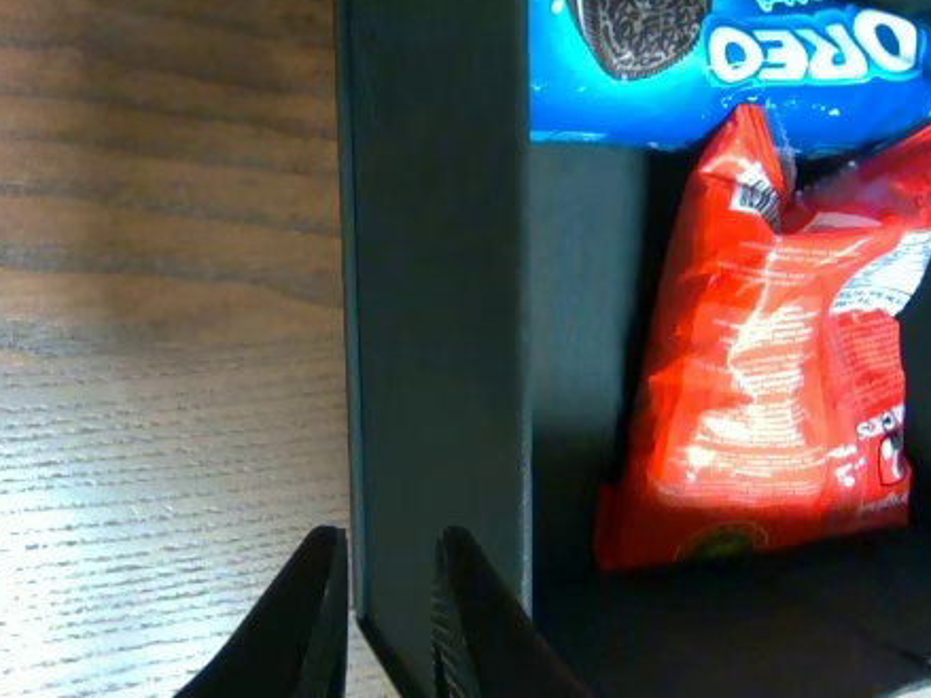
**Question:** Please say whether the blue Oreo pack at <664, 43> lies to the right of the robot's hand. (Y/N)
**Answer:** Y

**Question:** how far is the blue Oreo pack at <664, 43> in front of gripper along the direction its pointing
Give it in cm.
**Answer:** 9.9 centimeters

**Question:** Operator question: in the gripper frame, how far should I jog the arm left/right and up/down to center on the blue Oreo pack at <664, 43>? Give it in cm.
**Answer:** right by 6.5 centimeters, then up by 5.9 centimeters

